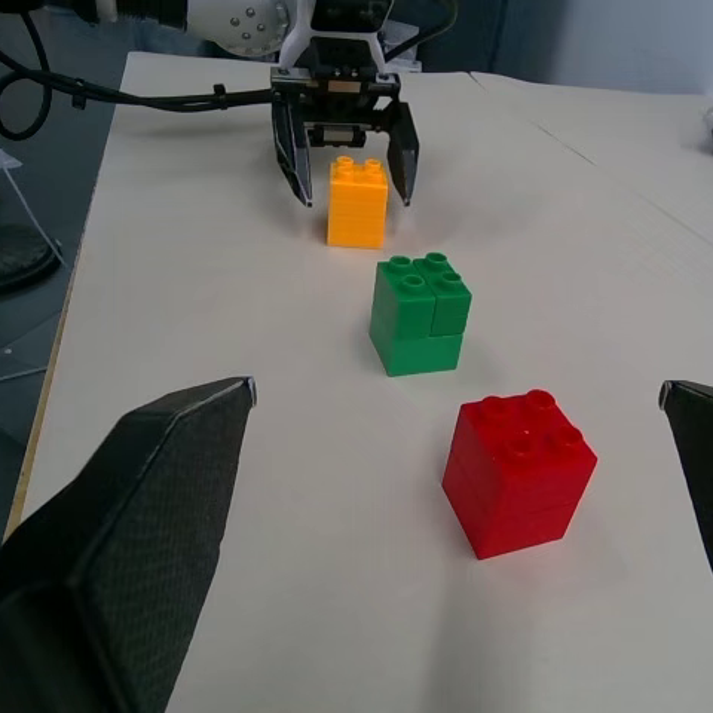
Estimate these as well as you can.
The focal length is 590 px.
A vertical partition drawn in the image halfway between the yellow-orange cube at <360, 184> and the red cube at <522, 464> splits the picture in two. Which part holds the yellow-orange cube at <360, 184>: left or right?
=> left
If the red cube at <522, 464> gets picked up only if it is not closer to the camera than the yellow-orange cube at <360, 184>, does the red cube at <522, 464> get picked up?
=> no
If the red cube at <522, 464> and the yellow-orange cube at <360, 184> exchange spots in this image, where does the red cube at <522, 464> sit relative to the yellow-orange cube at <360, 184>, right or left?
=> left
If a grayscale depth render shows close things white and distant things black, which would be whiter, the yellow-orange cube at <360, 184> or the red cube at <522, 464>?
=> the red cube
